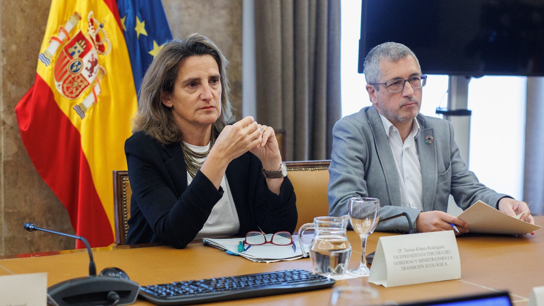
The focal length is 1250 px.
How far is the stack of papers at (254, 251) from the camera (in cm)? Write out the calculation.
Edge pixels: (203, 243), (301, 249)
Actual size across the line of sight ≈ 23.3 cm
Apparent size = √((301 - 203)² + (249 - 243)²) = 98 px
Depth = focal length · actual size / apparent size = 1250 · 23.3 / 98 = 297.2 cm
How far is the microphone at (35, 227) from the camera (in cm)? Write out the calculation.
Edge pixels: (24, 223), (96, 274)
Actual size across the line of sight ≈ 18.9 cm
Apparent size = √((96 - 24)² + (274 - 223)²) = 88 px
Depth = focal length · actual size / apparent size = 1250 · 18.9 / 88 = 268.5 cm
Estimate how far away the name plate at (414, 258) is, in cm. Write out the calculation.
Edge pixels: (370, 268), (460, 259)
Actual size across the line of sight ≈ 20.0 cm
Apparent size = √((460 - 370)² + (268 - 259)²) = 90 px
Depth = focal length · actual size / apparent size = 1250 · 20.0 / 90 = 277.8 cm
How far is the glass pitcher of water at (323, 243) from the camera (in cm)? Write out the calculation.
Edge pixels: (325, 216), (325, 276)
Actual size across the line of sight ≈ 13.3 cm
Apparent size = 276 - 216 = 60 px
Depth = focal length · actual size / apparent size = 1250 · 13.3 / 60 = 277.1 cm
